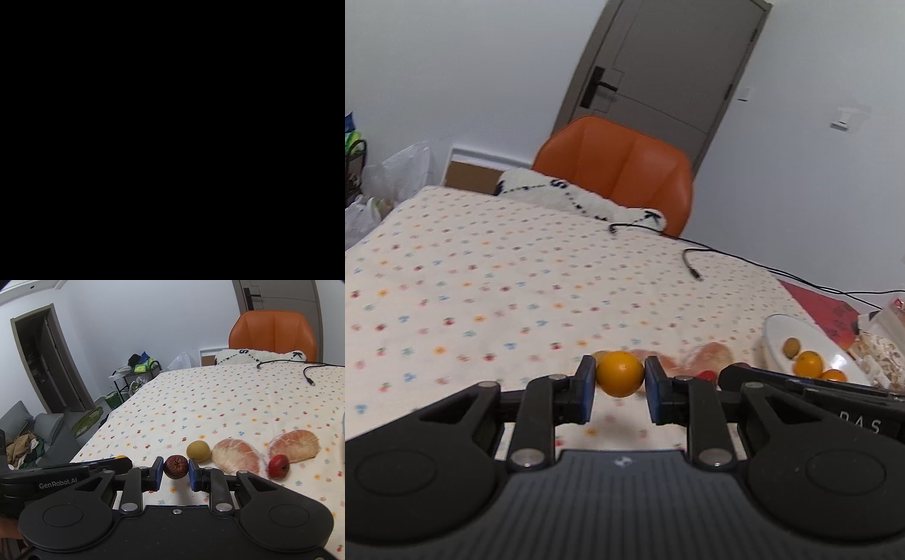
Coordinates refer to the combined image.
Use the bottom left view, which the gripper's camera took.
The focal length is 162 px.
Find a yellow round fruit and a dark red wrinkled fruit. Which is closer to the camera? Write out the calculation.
Yellow round fruit: pixel (198, 451), depth ≈ 18.3 cm
Dark red wrinkled fruit: pixel (175, 466), depth ≈ 12.6 cm
Depths: 12.6 < 18.3
Closer to the camera: dark red wrinkled fruit
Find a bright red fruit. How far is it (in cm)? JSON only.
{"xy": [279, 466], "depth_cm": 13.2}
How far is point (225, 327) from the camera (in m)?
1.349
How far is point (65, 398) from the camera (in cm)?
263.0
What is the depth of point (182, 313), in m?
1.389
